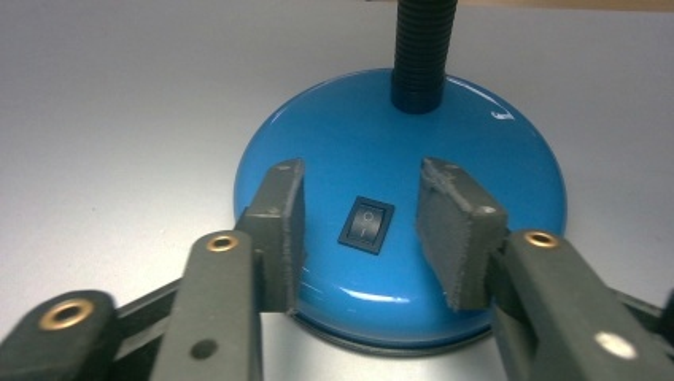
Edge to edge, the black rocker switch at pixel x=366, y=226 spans 14 mm.
